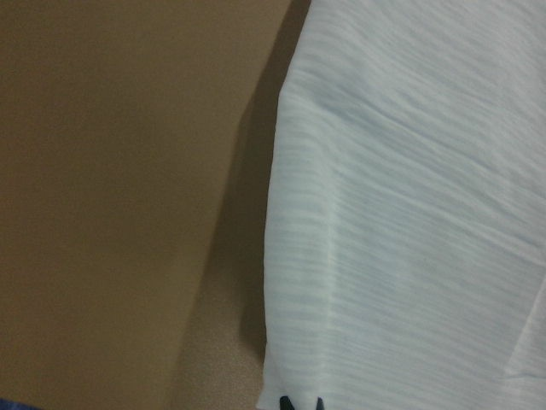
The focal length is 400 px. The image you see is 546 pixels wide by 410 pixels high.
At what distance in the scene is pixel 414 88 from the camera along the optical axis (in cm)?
19.1

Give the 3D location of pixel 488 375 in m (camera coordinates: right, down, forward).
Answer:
(0.114, 0.089, 0.209)

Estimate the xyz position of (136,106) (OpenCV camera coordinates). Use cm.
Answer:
(-5.7, -4.2, 16.6)

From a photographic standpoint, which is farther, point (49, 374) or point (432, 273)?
point (432, 273)

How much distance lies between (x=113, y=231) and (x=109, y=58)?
0.233 feet

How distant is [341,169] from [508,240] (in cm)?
9.9

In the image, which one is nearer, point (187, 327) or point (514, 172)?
point (187, 327)

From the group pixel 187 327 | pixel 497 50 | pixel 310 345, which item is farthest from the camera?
pixel 497 50

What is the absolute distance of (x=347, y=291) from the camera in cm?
18.9

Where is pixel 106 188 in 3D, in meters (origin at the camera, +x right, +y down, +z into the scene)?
(-0.070, -0.008, 0.166)

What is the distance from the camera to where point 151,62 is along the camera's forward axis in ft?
0.544

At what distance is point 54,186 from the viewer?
0.531 feet

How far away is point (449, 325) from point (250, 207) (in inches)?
4.67

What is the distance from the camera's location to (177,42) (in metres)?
0.167

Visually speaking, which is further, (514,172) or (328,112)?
(514,172)

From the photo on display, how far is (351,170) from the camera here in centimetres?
18.5

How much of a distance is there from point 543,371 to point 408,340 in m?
0.086

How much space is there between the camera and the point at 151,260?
17.2cm

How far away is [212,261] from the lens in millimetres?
178

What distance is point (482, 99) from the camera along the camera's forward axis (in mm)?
199

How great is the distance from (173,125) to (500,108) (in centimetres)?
16.2

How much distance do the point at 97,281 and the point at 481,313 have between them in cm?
18.7

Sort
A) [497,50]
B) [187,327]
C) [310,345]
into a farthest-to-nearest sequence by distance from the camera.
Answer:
1. [497,50]
2. [187,327]
3. [310,345]
